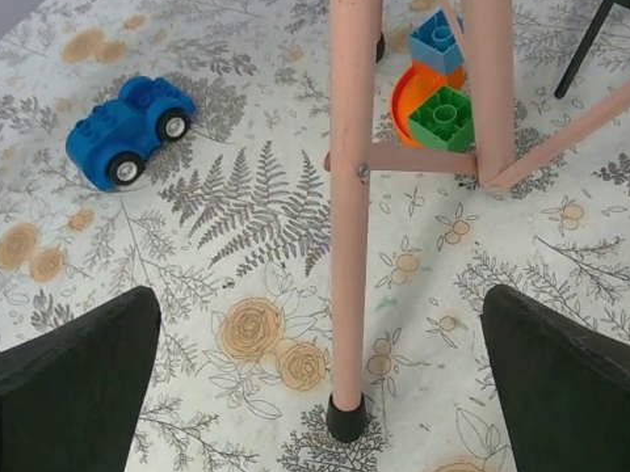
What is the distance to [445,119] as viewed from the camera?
1.085ft

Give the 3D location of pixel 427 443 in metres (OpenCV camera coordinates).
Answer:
(0.054, 0.100, 0.273)

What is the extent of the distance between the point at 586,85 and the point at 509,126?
0.12m

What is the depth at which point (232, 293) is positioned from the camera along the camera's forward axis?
349 mm

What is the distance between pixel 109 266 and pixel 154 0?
29.1cm

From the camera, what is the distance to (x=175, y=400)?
12.79 inches

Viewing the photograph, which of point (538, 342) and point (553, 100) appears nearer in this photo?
point (538, 342)

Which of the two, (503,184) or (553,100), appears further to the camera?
(553,100)

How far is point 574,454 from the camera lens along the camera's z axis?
96mm

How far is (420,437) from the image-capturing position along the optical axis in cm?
27.5

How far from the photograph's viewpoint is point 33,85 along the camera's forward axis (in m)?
0.53

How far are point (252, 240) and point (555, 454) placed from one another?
277 millimetres

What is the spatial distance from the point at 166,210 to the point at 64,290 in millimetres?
87

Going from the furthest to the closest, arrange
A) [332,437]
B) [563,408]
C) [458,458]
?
[332,437] → [458,458] → [563,408]

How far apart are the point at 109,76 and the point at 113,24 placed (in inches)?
2.98

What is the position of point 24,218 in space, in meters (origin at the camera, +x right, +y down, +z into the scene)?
(-0.226, -0.014, 0.441)

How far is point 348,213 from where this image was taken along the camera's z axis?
194 millimetres

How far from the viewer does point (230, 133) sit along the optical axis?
420 mm

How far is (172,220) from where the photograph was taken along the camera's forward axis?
0.39 meters

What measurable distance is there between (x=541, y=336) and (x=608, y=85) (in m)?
0.29

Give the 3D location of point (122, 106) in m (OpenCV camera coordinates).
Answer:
(-0.141, -0.095, 0.417)

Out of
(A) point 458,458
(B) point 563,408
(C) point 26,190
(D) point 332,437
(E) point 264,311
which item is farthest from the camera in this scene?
(C) point 26,190

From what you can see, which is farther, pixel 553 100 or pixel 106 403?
pixel 553 100
